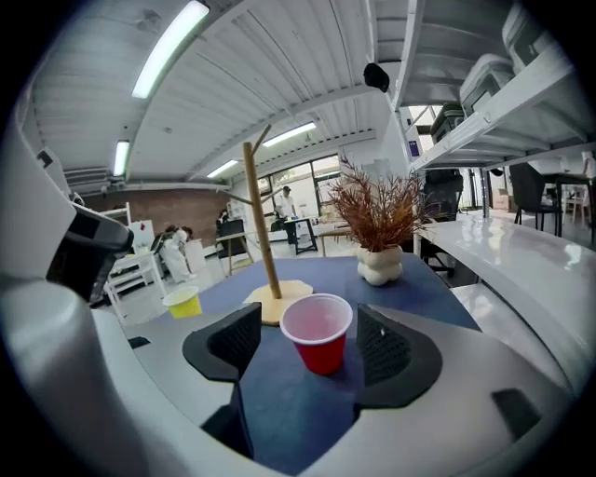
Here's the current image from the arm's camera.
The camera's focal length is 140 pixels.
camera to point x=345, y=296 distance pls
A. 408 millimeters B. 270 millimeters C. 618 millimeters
B. 270 millimeters

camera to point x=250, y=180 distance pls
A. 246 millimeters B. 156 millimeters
A. 246 millimeters

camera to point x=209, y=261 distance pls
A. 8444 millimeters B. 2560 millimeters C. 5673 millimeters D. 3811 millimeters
D. 3811 millimeters

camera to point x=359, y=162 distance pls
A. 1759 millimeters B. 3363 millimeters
B. 3363 millimeters

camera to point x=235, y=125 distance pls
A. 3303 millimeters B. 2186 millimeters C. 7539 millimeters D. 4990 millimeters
B. 2186 millimeters

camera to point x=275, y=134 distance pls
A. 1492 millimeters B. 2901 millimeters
B. 2901 millimeters

